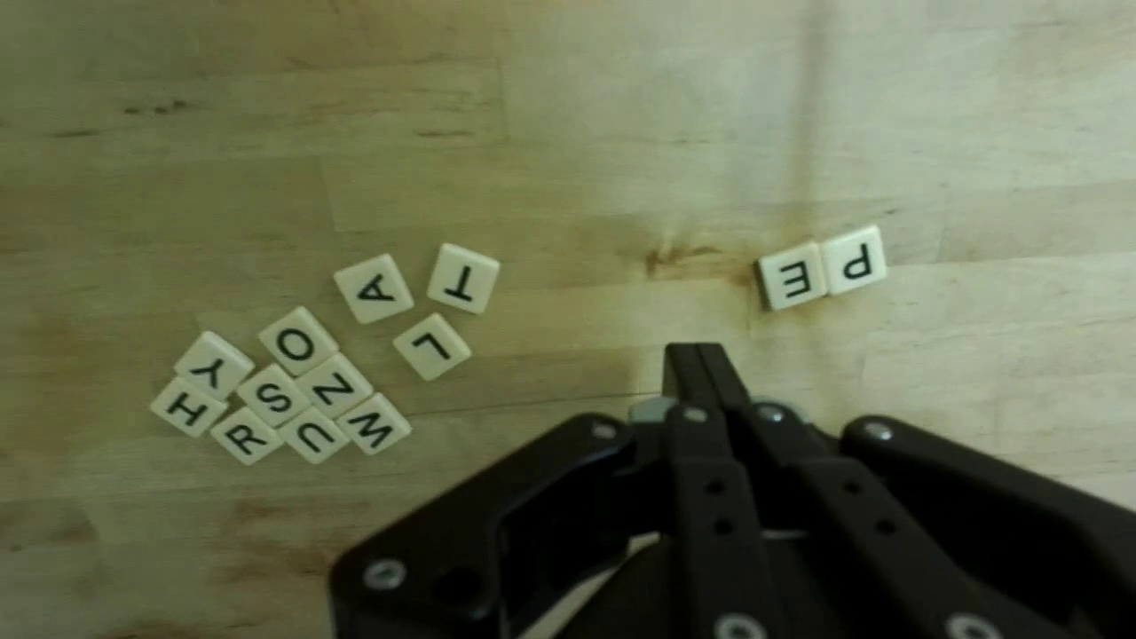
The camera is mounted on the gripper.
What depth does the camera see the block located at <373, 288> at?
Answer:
About 20.3 cm
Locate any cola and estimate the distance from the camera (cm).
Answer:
No cola in this image
